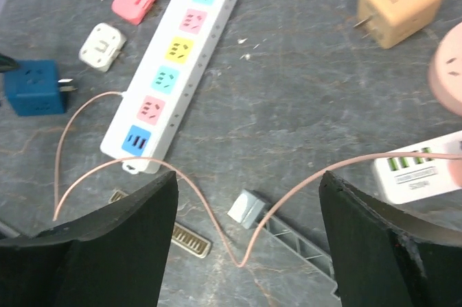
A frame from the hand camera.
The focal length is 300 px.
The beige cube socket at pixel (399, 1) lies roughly 242 mm from the fingertips.
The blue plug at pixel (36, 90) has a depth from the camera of 395 mm.
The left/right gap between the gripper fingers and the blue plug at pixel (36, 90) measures 289 mm left.
